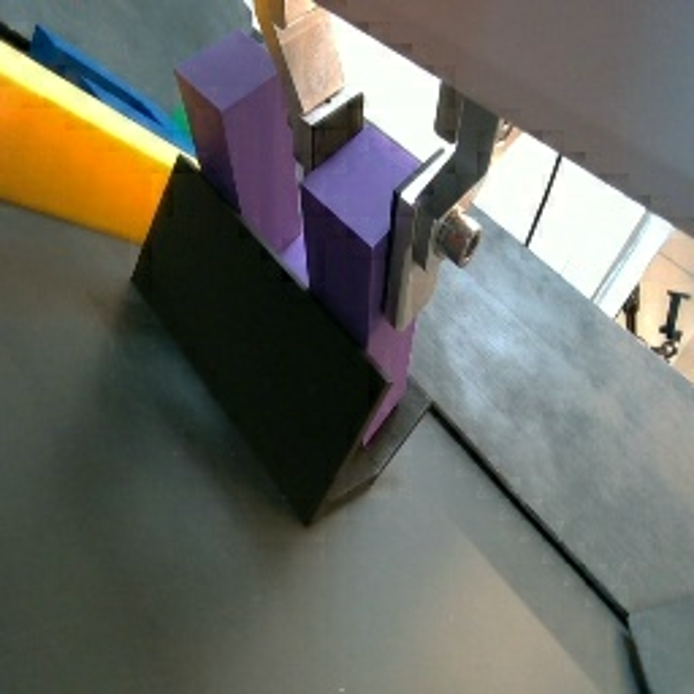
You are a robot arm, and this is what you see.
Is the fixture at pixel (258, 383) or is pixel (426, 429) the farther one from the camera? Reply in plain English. For the fixture at pixel (258, 383) versus pixel (426, 429), the deeper object is pixel (426, 429).
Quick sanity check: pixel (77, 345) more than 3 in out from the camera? Yep.
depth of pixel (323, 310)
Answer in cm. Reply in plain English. Looking through the camera, pixel (323, 310) is about 14.8 cm away.
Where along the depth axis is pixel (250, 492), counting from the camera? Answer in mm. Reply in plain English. From where the picture was taken, pixel (250, 492) is about 141 mm away.
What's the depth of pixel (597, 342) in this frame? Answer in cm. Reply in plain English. Pixel (597, 342) is at a depth of 40.2 cm.
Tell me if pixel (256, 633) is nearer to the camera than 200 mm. Yep.
